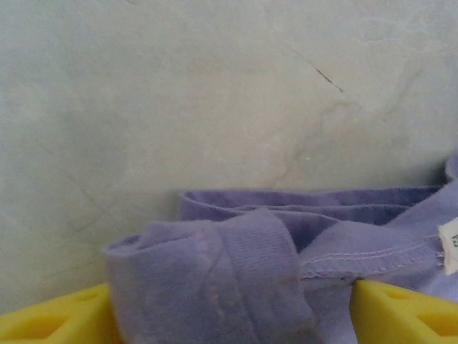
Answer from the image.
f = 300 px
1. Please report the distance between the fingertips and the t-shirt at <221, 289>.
3.0 centimeters
